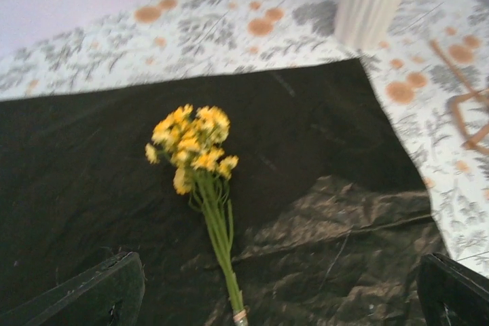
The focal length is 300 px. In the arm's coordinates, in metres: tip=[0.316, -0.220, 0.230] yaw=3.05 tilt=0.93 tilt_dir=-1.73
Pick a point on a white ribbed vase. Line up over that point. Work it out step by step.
White ribbed vase: at (363, 20)
Where the gripper would land: (264, 303)
Offset right in the image ≈ 0.134 m
Offset up in the image ≈ 0.356 m
Image right, in the arm's axes = (cos(yaw), sin(yaw)) = (cos(3.05), sin(3.05)) = (-0.996, 0.091)
Image up, in the arm's axes = (-sin(yaw), cos(yaw)) = (-0.091, -0.996)
Move = offset right * image right + offset up * image up = 0.134 * (-0.996, 0.091) + 0.356 * (-0.091, -0.996) = (-0.166, -0.342) m
Target = tip + move = (0.316, -0.220) + (-0.166, -0.342) = (0.150, -0.562) m
Distance to move = sqrt((-0.166)^2 + (-0.342)^2) = 0.380 m
Lined up before moving (within 0.02 m)? 0.380 >= 0.02, so no
